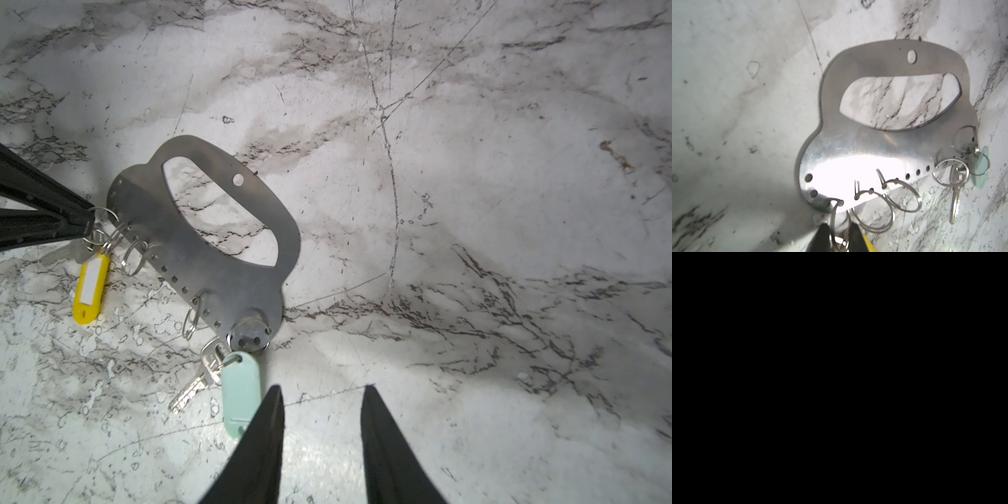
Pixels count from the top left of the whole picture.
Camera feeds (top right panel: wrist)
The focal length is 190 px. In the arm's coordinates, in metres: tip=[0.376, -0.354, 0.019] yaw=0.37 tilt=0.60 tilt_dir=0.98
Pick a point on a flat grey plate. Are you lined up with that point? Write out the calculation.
Flat grey plate: at (868, 152)
Where the gripper would land if it went straight down: (825, 223)
Gap right in the image ≈ 0.027 m
Gap up in the image ≈ 0.033 m
Image right, in the arm's axes = (cos(yaw), sin(yaw)) = (cos(0.37), sin(0.37)) = (0.932, 0.362)
Image up, in the arm's axes = (-sin(yaw), cos(yaw)) = (-0.362, 0.932)
Move = gap right · image right + gap up · image up = 0.027 · (0.932, 0.362) + 0.033 · (-0.362, 0.932) = (0.013, 0.041) m
New position = tip + move = (0.376, -0.354) + (0.013, 0.041) = (0.389, -0.313) m
Distance to move = √(0.013² + 0.041²) = 0.043 m
Lined up (within 0.02 m)? 0.043 ≥ 0.02, so no
